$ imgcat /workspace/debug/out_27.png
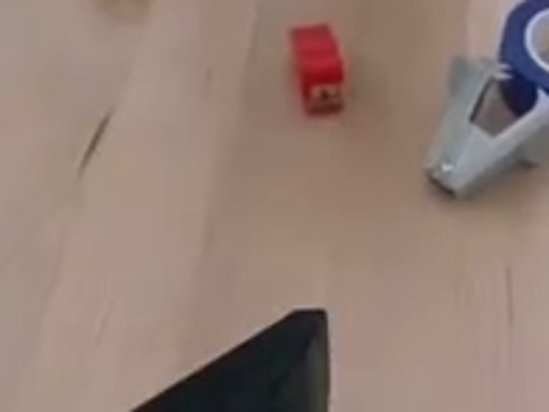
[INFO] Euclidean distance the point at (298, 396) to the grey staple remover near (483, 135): 27 cm
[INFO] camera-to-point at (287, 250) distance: 34 cm
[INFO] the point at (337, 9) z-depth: 41 cm
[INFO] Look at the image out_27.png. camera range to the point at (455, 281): 33 cm
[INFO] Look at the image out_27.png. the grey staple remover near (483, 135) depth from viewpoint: 34 cm
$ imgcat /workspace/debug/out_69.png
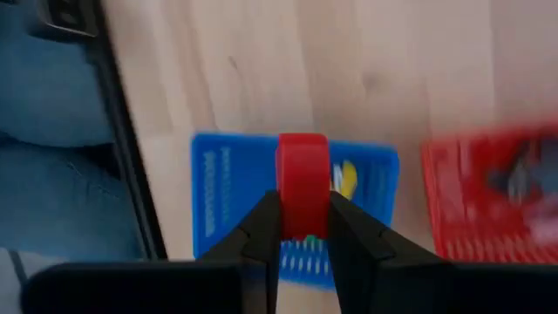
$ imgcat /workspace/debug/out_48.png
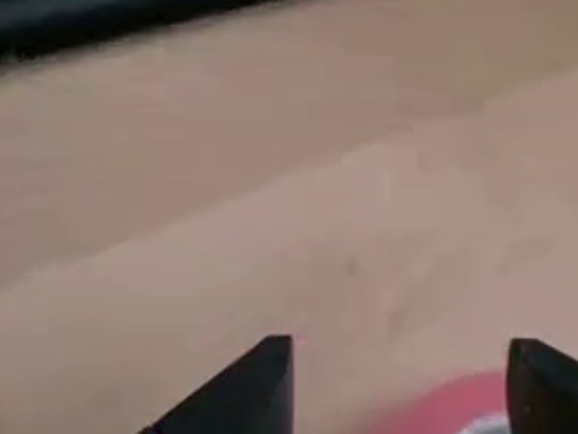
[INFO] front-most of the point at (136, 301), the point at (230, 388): The point at (230, 388)
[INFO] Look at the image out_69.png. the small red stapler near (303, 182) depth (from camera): 10 cm
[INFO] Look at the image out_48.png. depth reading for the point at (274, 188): 18 cm
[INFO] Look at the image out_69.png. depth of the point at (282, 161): 10 cm
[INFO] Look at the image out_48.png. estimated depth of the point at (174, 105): 18 cm
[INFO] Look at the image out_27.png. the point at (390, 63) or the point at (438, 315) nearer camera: The point at (438, 315)
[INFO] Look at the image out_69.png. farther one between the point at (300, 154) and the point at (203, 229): The point at (203, 229)
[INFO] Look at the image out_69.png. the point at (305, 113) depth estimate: 25 cm
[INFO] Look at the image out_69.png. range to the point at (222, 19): 25 cm
